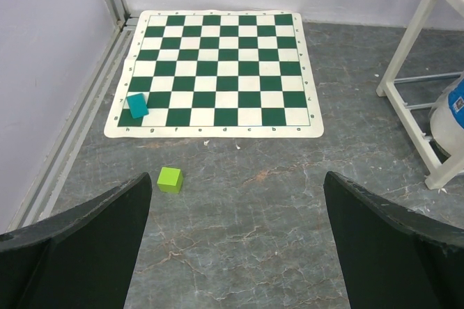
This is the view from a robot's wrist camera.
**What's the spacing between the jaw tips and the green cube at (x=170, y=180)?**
10.0 inches

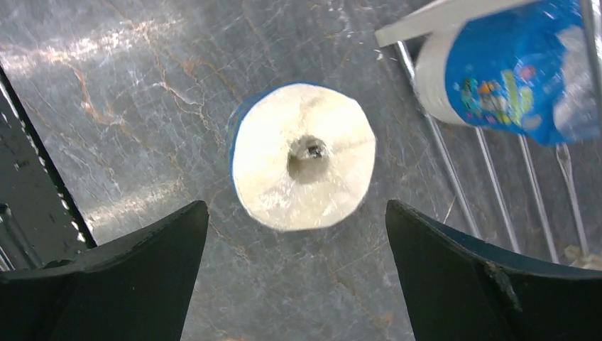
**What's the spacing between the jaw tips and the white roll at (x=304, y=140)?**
3.1 inches

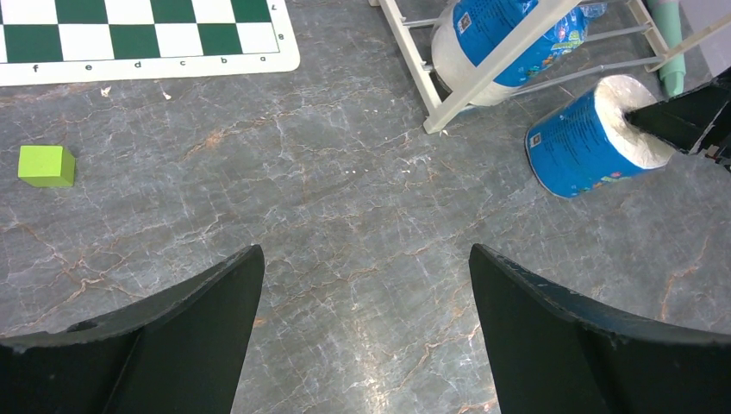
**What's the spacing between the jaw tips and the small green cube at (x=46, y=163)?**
10.6 inches

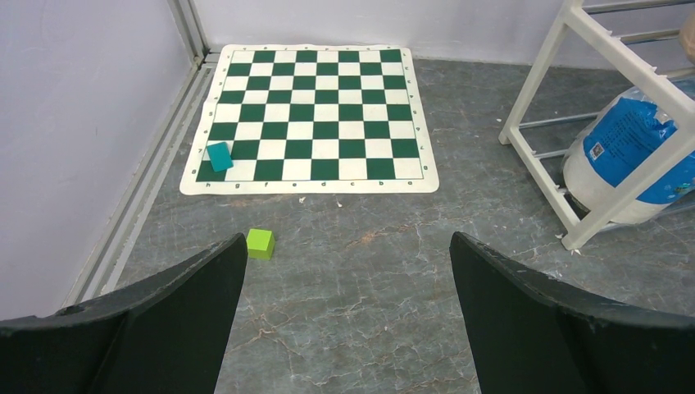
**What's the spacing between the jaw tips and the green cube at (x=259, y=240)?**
10.1 inches

